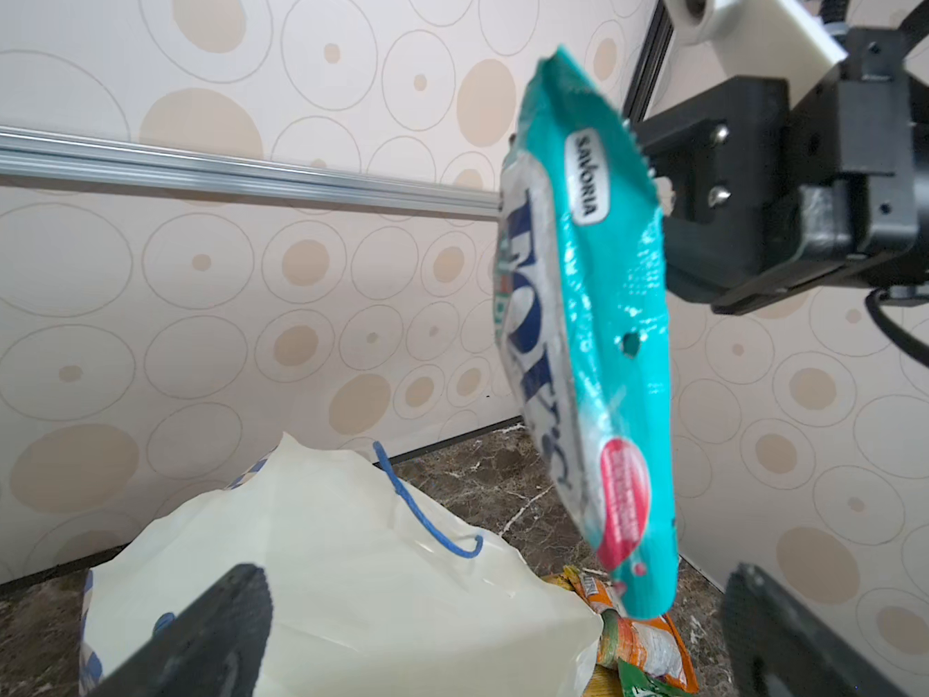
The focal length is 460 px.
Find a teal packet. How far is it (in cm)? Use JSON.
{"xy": [578, 279], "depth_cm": 11.3}
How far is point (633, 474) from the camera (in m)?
0.113
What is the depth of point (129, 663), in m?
0.068
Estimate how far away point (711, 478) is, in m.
0.801
